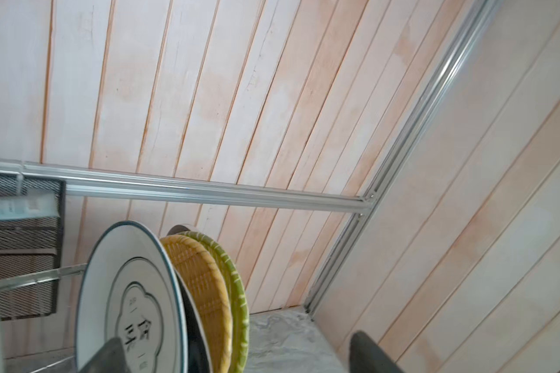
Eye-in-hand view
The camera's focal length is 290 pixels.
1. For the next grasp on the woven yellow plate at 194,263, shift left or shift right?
That's left.
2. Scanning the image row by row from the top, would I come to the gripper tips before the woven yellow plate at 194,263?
No.
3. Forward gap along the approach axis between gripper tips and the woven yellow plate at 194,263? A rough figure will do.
Approximately 18 centimeters.
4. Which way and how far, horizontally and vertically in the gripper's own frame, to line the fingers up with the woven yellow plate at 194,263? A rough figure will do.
It's 5 centimeters left and 12 centimeters down.
